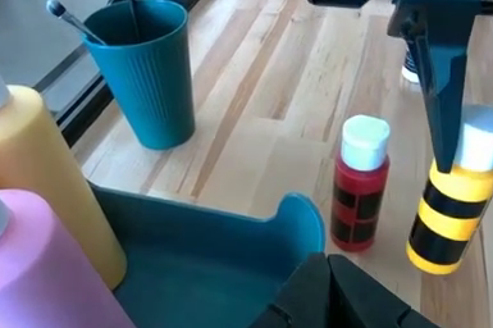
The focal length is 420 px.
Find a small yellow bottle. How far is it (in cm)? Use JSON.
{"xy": [459, 191], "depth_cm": 20.2}
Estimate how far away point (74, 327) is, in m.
0.167
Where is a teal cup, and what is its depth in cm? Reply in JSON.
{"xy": [142, 62], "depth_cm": 30.3}
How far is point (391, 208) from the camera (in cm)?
32.8
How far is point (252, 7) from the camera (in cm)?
57.5
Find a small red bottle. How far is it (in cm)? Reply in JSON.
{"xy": [361, 162], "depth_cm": 23.9}
